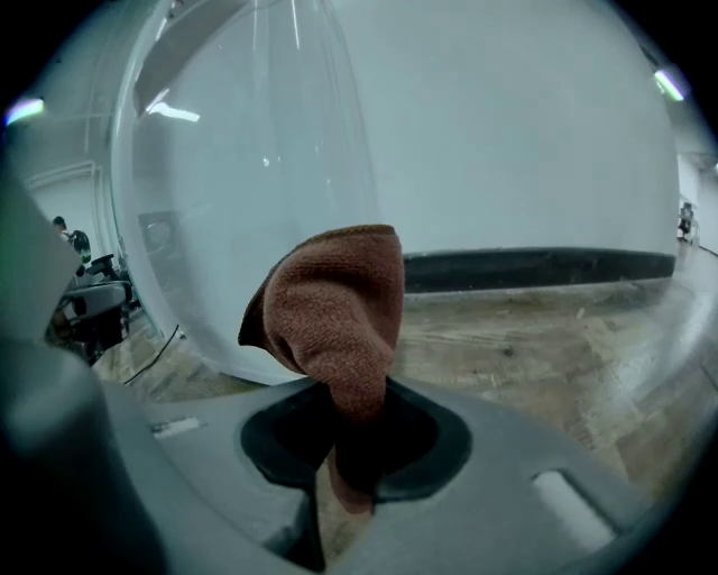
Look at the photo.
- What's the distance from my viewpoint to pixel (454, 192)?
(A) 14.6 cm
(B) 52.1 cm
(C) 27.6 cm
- (C) 27.6 cm
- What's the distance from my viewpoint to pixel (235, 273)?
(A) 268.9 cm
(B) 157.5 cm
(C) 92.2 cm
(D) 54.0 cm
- (D) 54.0 cm
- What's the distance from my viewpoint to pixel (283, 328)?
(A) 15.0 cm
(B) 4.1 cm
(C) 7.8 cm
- (C) 7.8 cm
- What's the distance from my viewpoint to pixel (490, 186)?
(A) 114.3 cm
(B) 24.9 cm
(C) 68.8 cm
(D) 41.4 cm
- (B) 24.9 cm
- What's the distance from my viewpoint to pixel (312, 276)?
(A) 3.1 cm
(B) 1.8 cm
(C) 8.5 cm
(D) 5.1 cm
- (C) 8.5 cm
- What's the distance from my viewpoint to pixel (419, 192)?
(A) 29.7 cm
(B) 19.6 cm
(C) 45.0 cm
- (A) 29.7 cm
